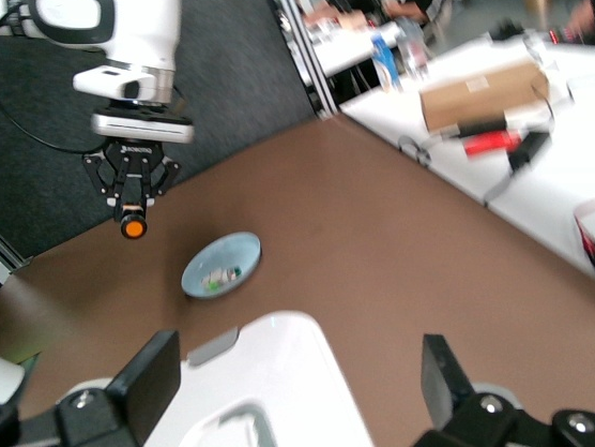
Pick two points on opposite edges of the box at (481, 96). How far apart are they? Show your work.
True span ≈ 30.6 cm
Endpoints: (423, 111), (547, 80)
Span in pixels = √((547 − 423)² + (111 − 80)²) = 128 px
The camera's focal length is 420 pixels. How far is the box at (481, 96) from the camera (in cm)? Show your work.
Depth = focal length × true span ÷ span in pixels = 420 × 30.6 ÷ 128 = 100.4 cm
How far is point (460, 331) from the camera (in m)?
0.557
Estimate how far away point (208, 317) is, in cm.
77.9
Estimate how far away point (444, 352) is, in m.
0.131
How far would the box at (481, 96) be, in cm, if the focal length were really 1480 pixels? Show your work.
Depth = focal length × true span ÷ span in pixels = 1480 × 30.6 ÷ 128 = 353.8 cm
